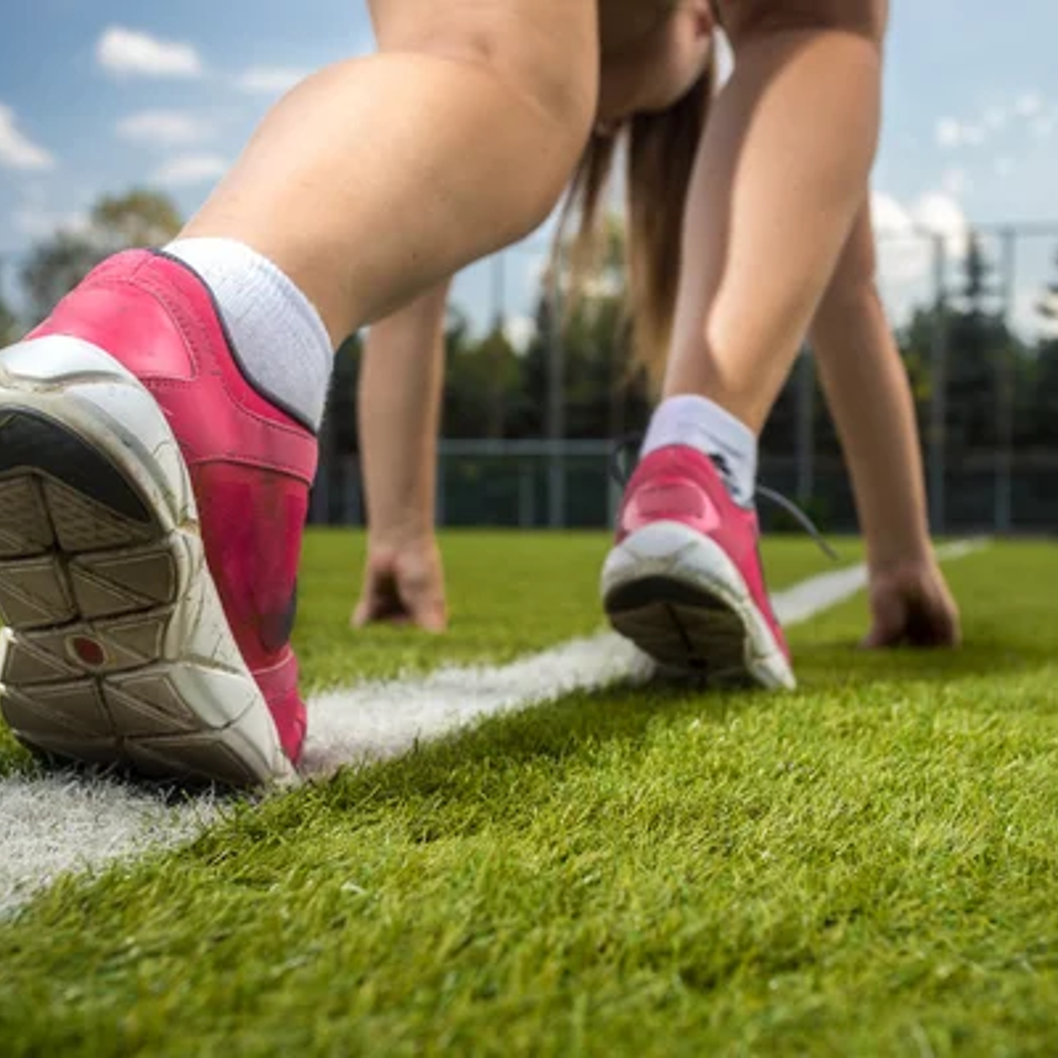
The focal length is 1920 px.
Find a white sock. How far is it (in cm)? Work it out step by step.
Position in the image: (265, 324)
Edge pixels: (204, 239), (321, 424)
Size in the image = sqrt((321 - 204)^2 + (424 - 239)^2) = 219 px
Real size: about 9.2 cm
Depth = focal length * real size / size in the image = 1920 * 9.2 / 219 = 80.7 cm
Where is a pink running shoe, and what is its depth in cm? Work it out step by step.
Position in the image: (133, 532)
Edge pixels: (85, 279), (186, 776)
Size in the image = sqrt((186 - 85)^2 + (776 - 279)^2) = 507 px
Real size: about 20.4 cm
Depth = focal length * real size / size in the image = 1920 * 20.4 / 507 = 77.3 cm
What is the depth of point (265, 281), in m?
0.813
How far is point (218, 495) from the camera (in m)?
0.794
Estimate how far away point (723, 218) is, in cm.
112.7
